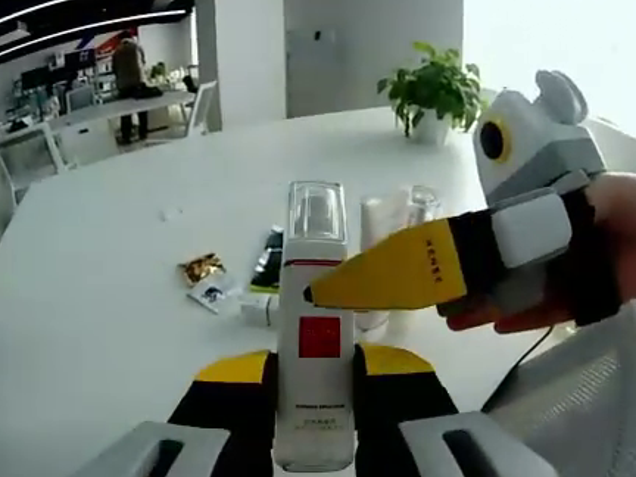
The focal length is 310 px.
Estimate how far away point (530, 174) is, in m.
0.132
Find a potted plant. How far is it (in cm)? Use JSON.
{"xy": [435, 87], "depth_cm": 88.2}
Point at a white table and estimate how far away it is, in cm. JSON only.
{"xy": [89, 293], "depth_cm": 38.7}
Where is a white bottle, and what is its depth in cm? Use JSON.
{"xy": [314, 359], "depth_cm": 9.8}
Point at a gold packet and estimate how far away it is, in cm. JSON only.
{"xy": [203, 270], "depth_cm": 44.6}
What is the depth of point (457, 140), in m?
1.060
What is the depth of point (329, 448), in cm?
8.3
